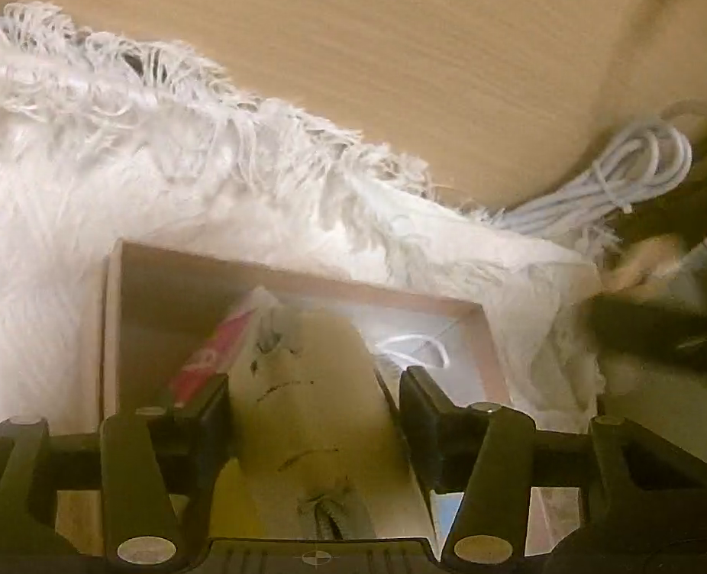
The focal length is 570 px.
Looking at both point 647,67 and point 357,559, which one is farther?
point 647,67

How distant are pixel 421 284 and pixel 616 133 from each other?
0.17 m

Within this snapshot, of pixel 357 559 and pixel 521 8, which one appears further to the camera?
pixel 521 8

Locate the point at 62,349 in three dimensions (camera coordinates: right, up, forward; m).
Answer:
(-0.125, -0.029, 0.226)

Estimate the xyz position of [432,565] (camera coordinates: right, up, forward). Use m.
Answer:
(0.010, -0.033, 0.063)

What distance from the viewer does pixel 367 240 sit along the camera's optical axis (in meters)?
0.33

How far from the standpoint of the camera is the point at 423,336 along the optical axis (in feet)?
1.07

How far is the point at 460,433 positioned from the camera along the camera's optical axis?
4.09 inches

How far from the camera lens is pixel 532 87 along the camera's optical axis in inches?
12.60

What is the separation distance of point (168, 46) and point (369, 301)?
0.15 meters

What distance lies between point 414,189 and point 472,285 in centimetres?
7.9

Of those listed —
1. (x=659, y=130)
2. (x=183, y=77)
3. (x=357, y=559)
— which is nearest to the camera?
(x=357, y=559)

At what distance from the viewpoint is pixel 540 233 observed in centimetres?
39.1

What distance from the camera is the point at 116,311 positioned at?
18.9 centimetres

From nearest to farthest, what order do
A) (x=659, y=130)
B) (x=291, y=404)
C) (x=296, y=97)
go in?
(x=291, y=404) < (x=296, y=97) < (x=659, y=130)

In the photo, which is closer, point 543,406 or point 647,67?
point 647,67

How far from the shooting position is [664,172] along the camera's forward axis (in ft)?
1.09

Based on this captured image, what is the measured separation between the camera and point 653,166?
1.093 feet

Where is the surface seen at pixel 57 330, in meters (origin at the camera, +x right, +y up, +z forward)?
(-0.128, -0.021, 0.227)

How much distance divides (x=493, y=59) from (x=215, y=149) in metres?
0.17

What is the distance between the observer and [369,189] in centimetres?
31.7

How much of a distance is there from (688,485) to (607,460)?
0.047ft

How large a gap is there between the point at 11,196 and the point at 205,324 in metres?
0.10
